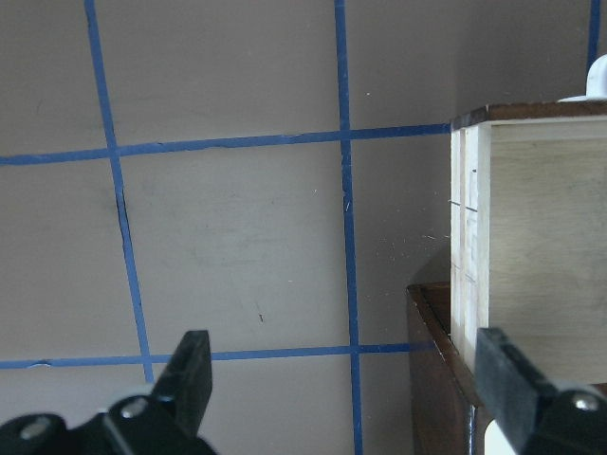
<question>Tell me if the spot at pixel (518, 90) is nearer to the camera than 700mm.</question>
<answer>Yes</answer>
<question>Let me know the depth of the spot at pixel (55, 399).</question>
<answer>524mm</answer>
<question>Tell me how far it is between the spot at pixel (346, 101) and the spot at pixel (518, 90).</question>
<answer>167mm</answer>
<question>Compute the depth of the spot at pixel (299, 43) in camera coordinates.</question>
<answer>428mm</answer>
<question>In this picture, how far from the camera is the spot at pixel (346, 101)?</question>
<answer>439mm</answer>
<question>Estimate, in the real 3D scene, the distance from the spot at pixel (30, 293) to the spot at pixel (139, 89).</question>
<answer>260mm</answer>
